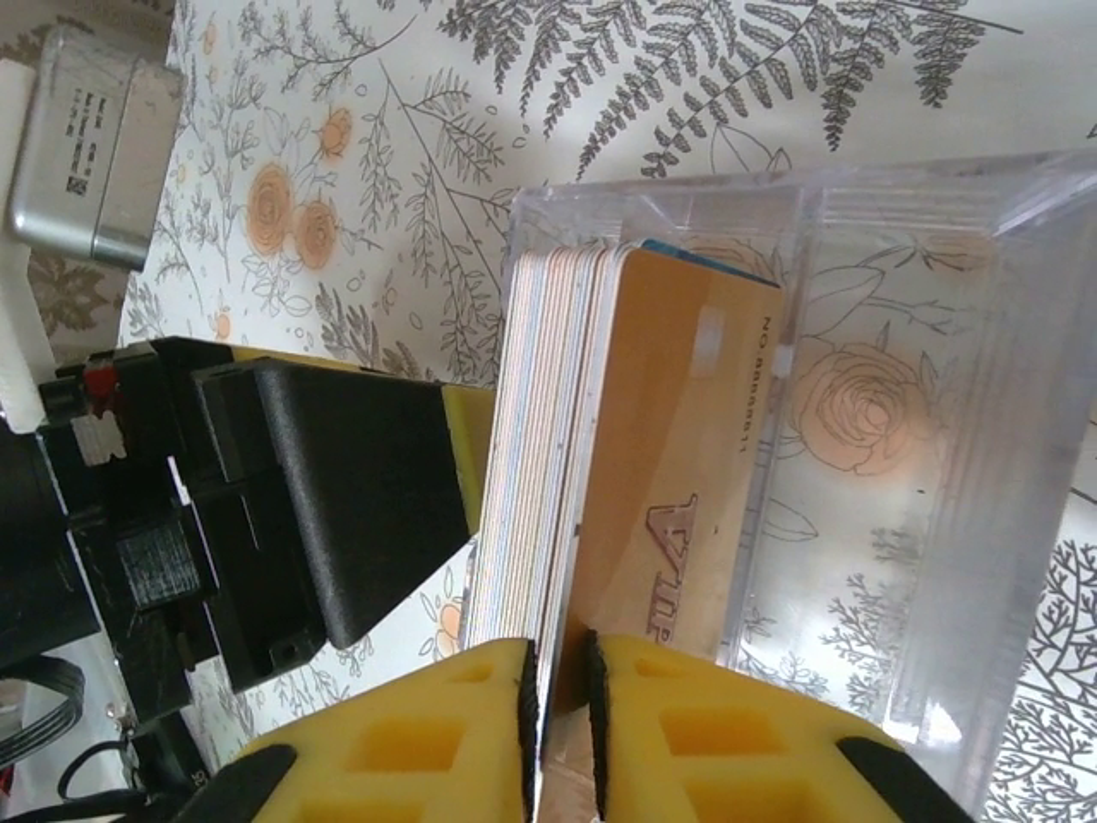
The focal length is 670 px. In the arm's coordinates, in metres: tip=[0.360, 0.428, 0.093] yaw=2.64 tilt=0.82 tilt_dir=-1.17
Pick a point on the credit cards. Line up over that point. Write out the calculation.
Credit cards: at (540, 446)
Where the gripper would land: (562, 666)
Error right in the image ≈ -0.001 m
Error up in the image ≈ 0.031 m
Image right, in the arm's axes = (cos(yaw), sin(yaw)) = (cos(2.64), sin(2.64)) = (-0.877, 0.481)
Image up, in the arm's axes = (-sin(yaw), cos(yaw)) = (-0.481, -0.877)
Move = error right * image right + error up * image up = -0.001 * (-0.877, 0.481) + 0.031 * (-0.481, -0.877) = (-0.014, -0.028) m
Target = tip + move = (0.360, 0.428) + (-0.014, -0.028) = (0.346, 0.400) m
Length of the move = sqrt((-0.014)^2 + (-0.028)^2) = 0.031 m
Already lined up (within 0.02 m)? 0.031 >= 0.02, so no
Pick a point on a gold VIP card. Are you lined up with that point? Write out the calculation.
Gold VIP card: at (677, 463)
Where the gripper would land: (562, 666)
Error right in the image ≈ 0.007 m
Error up in the image ≈ 0.028 m
Image right, in the arm's axes = (cos(yaw), sin(yaw)) = (cos(2.64), sin(2.64)) = (-0.877, 0.481)
Image up, in the arm's axes = (-sin(yaw), cos(yaw)) = (-0.481, -0.877)
Move = error right * image right + error up * image up = 0.007 * (-0.877, 0.481) + 0.028 * (-0.481, -0.877) = (-0.020, -0.021) m
Target = tip + move = (0.360, 0.428) + (-0.020, -0.021) = (0.340, 0.407) m
Length of the move = sqrt((-0.020)^2 + (-0.021)^2) = 0.029 m
Lined up (within 0.02 m)? 0.029 >= 0.02, so no
